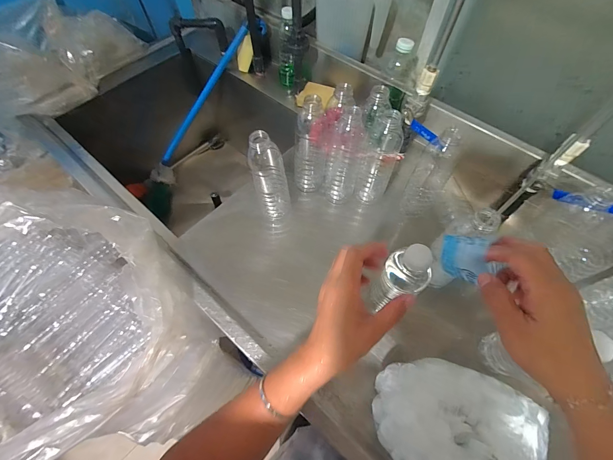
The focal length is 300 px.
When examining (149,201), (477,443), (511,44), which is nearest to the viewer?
(477,443)

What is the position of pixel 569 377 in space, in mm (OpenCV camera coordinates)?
(192, 108, 216)

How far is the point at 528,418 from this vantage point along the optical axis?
1.280ft

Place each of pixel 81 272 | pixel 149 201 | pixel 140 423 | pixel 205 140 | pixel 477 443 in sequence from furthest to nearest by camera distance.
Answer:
pixel 205 140 > pixel 149 201 > pixel 81 272 > pixel 140 423 > pixel 477 443

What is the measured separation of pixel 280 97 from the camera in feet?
2.983

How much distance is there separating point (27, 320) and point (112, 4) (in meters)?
0.929

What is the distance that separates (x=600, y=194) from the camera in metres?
0.387

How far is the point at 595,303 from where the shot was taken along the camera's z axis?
49.0 centimetres

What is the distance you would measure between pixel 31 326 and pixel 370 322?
721 mm

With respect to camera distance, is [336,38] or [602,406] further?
[336,38]

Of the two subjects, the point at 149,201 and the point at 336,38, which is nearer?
the point at 336,38

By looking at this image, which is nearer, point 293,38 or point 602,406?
point 602,406

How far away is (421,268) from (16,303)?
0.763 m

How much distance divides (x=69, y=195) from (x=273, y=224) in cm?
41.9

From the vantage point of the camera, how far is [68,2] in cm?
84.2

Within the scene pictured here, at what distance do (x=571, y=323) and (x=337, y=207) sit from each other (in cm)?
46.8

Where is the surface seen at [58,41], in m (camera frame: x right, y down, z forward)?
(-0.740, -0.564, 0.884)

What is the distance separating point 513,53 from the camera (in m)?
0.579

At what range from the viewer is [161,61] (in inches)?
34.73

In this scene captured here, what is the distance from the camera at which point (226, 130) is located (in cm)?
120.4

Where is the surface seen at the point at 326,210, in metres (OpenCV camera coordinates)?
(0.045, -0.043, 0.659)

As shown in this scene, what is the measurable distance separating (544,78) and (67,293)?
3.532 ft

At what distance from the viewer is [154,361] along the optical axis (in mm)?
449
